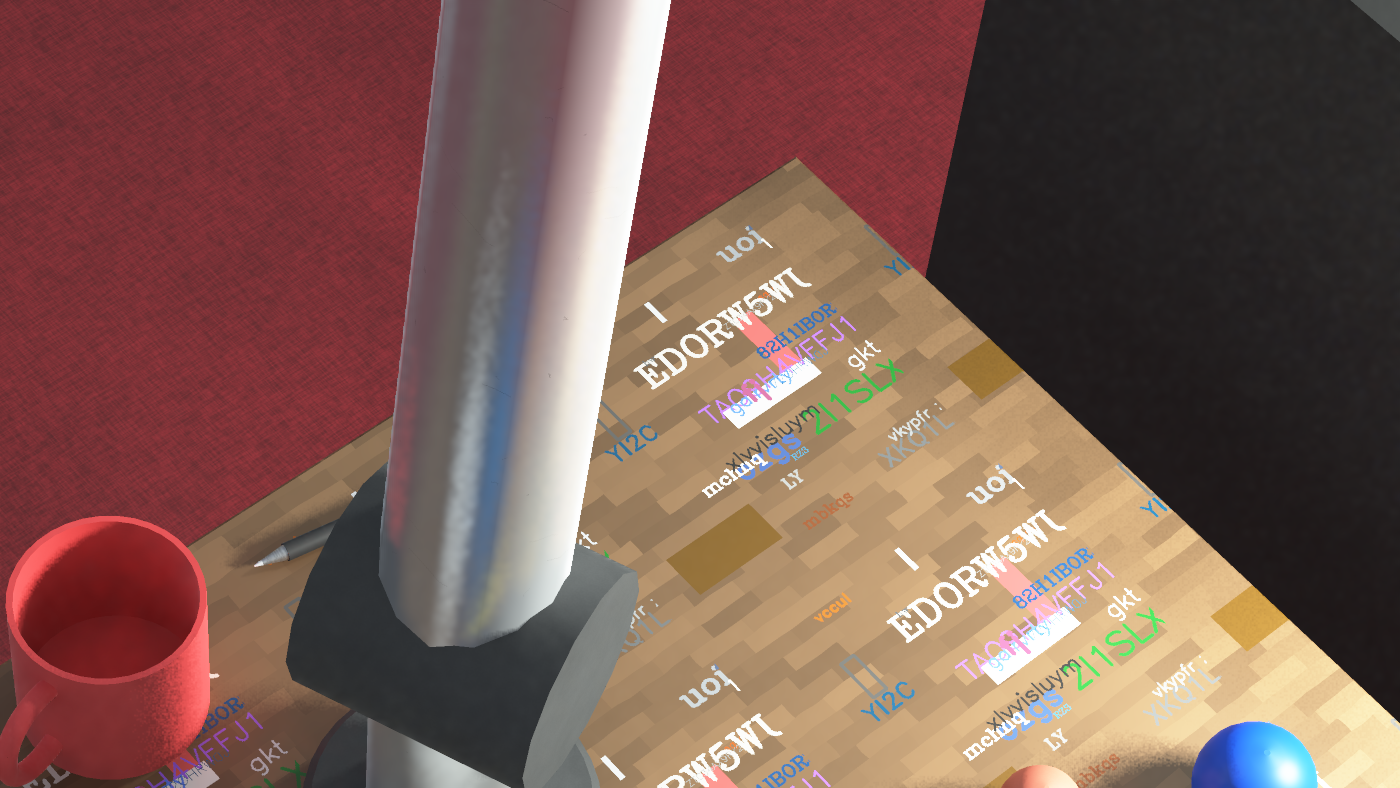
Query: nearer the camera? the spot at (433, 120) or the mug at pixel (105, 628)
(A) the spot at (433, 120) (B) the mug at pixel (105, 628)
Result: (A) the spot at (433, 120)
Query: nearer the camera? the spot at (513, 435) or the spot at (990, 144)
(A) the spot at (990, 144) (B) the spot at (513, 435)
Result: (B) the spot at (513, 435)
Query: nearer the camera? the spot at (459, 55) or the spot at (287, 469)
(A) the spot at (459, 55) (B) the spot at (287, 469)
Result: (A) the spot at (459, 55)
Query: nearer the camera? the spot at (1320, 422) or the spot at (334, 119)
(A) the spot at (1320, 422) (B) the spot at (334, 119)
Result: (A) the spot at (1320, 422)
